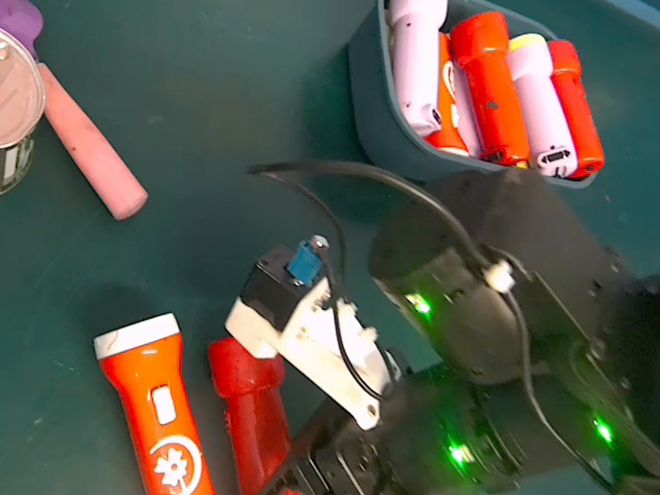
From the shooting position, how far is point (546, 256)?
7.90 inches

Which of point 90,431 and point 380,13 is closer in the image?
point 90,431

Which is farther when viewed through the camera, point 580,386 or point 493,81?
point 493,81

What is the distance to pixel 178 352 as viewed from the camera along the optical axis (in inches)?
12.49

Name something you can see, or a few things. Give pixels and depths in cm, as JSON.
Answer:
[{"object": "logo torch", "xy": [163, 429], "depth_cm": 30.3}]

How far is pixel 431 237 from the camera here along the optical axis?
21.3 centimetres

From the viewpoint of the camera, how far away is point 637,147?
0.705 metres

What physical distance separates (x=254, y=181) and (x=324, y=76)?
0.398 feet

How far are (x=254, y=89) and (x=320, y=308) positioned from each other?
0.207 meters

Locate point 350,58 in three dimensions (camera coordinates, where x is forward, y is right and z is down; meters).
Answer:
(0.471, 0.015, -0.150)

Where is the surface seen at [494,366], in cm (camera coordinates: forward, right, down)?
(21.3, 5.7, 4.0)

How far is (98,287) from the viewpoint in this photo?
0.333 m

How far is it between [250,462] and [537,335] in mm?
197

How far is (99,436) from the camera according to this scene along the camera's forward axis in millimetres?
316

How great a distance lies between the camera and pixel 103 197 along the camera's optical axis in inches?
13.24

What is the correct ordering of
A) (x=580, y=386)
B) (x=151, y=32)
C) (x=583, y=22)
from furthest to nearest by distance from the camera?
(x=583, y=22) → (x=151, y=32) → (x=580, y=386)

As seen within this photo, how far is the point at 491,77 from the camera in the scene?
0.484 meters

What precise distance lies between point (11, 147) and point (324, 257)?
0.173 metres
